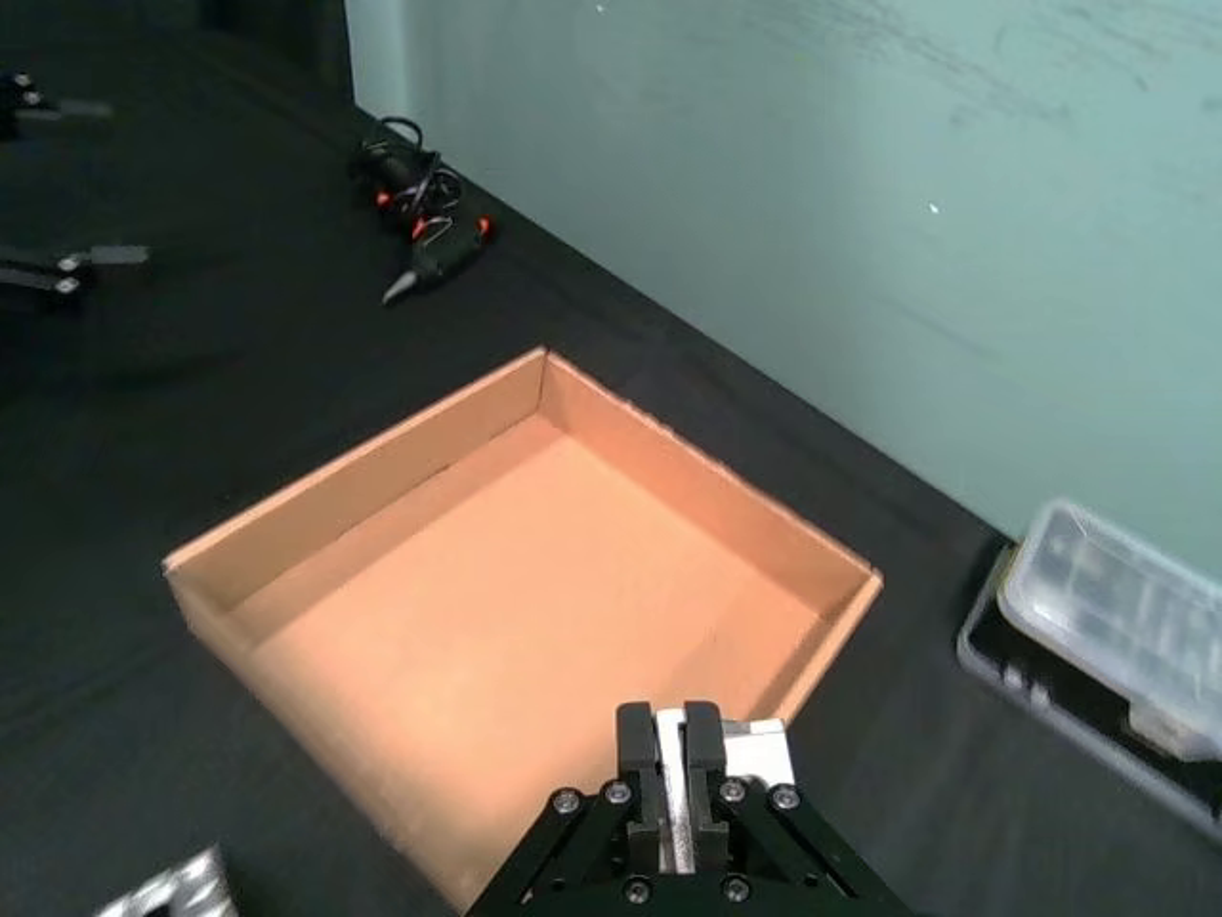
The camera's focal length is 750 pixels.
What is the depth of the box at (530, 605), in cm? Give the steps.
True size ≈ 21.2 cm
Edges: (301, 741), (740, 481)
Apparent size = √((740 − 301)² + (741 − 481)²) = 510 px
Distance = focal length × true size ÷ apparent size = 750 × 21.2 ÷ 510 = 31.2 cm
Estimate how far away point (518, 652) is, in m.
0.308
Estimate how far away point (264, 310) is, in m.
0.431
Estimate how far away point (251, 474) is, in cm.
34.9
